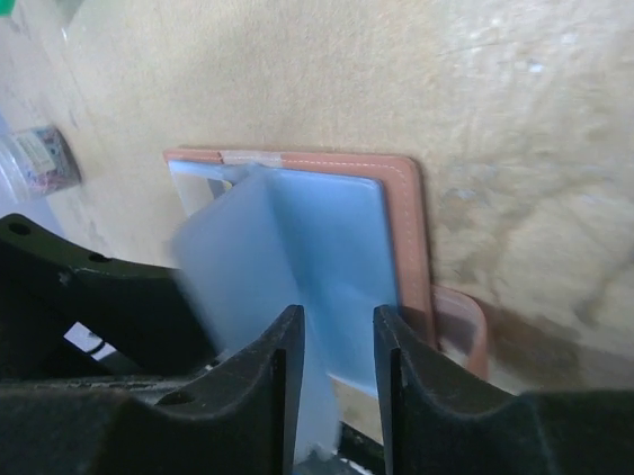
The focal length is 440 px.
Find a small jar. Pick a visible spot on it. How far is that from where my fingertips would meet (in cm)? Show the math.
Where the fingertips would meet: at (338, 314), depth ≈ 15.0 cm
Small jar: at (35, 164), depth ≈ 37.5 cm
Ahead = object depth - fingertip depth = 37.5 - 15.0 = 22.5 cm
Right of the fingertips ≈ -26.2 cm
Down from the fingertips ≈ -10.4 cm
Straight-line distance = √(ahead² + right² + down²) = √(22.5² + (-26.2)² + (-10.4)²) = 36.1 cm
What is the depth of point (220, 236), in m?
0.14
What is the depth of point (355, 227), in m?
0.14
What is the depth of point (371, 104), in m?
0.12
